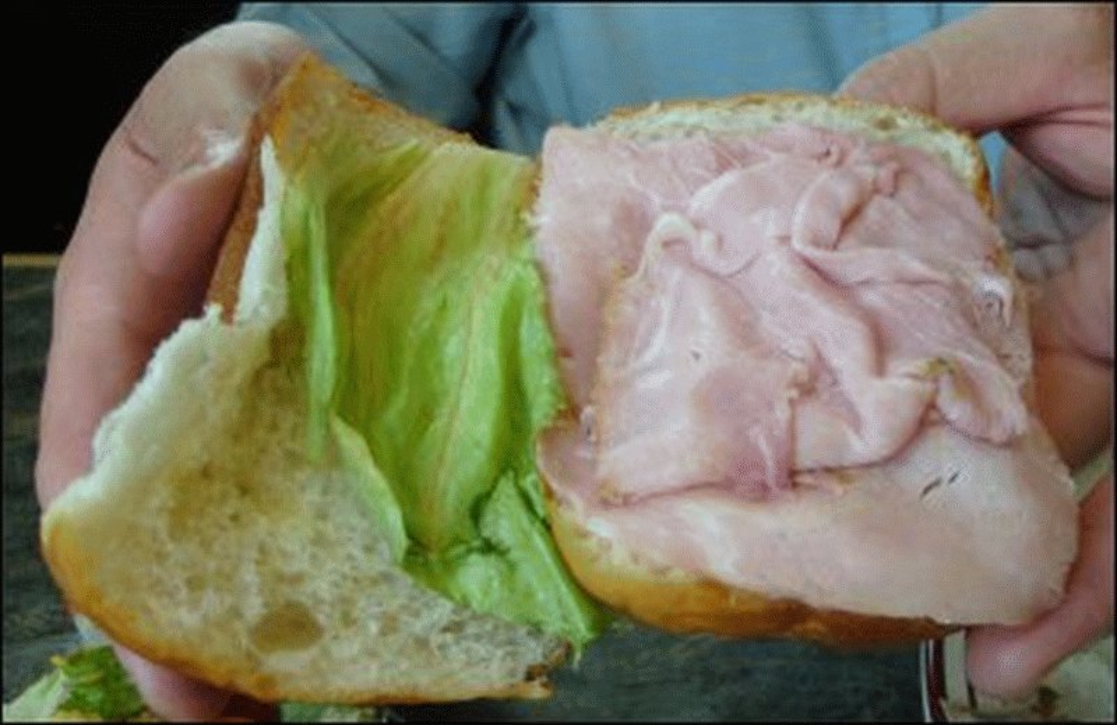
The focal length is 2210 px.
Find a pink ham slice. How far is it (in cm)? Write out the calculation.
Pixel: (796, 373)
Endpoints: (545, 164), (1060, 587)
Size in pixels = √((1060 − 545)² + (587 − 164)²) = 666 px
Real size ≈ 14.8 cm
Depth = focal length × real size ÷ size in pixels = 2210 × 14.8 ÷ 666 = 49.1 cm
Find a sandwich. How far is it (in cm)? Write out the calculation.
Pixel: (573, 405)
Endpoints: (49, 510), (1026, 342)
Size in pixels = √((1026 − 49)² + (510 − 342)²) = 991 px
Real size ≈ 21.7 cm
Depth = focal length × real size ÷ size in pixels = 2210 × 21.7 ÷ 991 = 48.4 cm
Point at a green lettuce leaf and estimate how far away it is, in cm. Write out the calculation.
Pixel: (436, 363)
Endpoints: (356, 141), (511, 619)
Size in pixels = √((511 − 356)² + (619 − 141)²) = 503 px
Real size ≈ 10.9 cm
Depth = focal length × real size ÷ size in pixels = 2210 × 10.9 ÷ 503 = 47.9 cm
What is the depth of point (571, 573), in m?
0.50
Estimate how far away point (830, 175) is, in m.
0.52
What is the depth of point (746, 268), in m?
0.50
